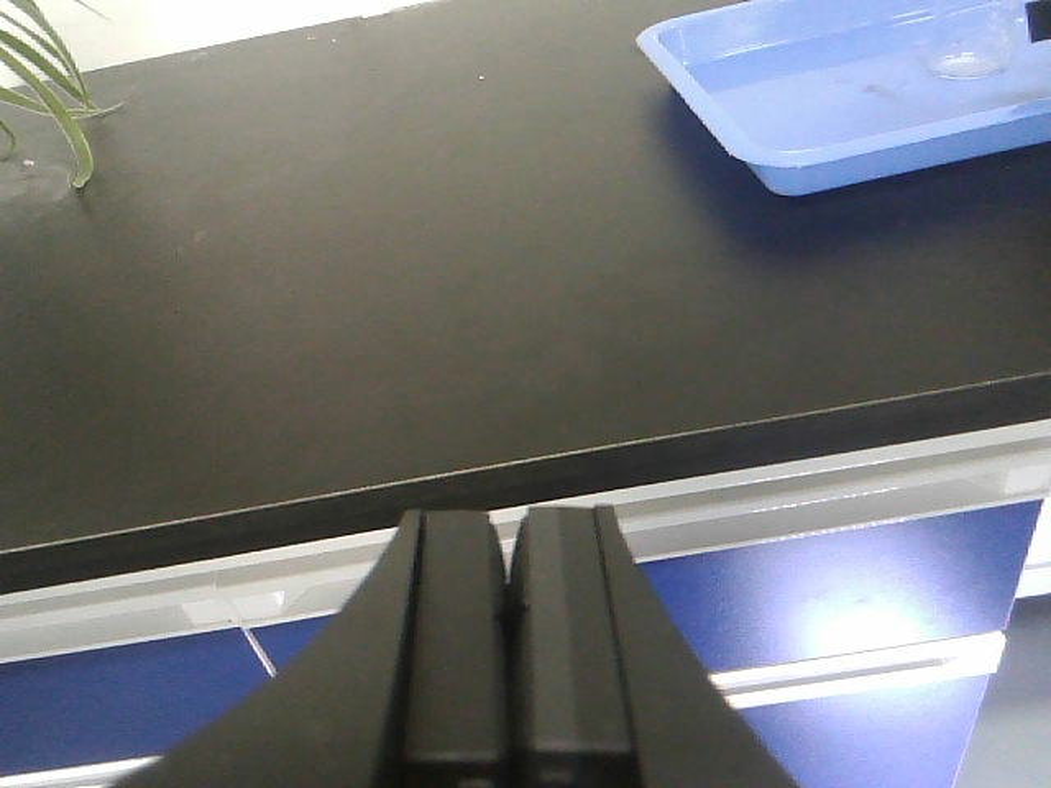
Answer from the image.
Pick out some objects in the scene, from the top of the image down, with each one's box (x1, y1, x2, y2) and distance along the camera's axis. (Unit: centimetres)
blue plastic tray: [637, 0, 1051, 195], 49.9 cm
clear glass cup: [926, 0, 1020, 79], 52.4 cm

